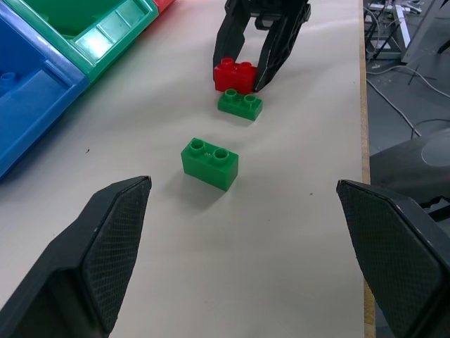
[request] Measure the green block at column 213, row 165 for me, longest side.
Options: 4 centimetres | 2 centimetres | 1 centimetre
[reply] 4 centimetres
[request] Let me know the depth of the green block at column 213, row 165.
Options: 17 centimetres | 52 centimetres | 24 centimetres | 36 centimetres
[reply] 17 centimetres
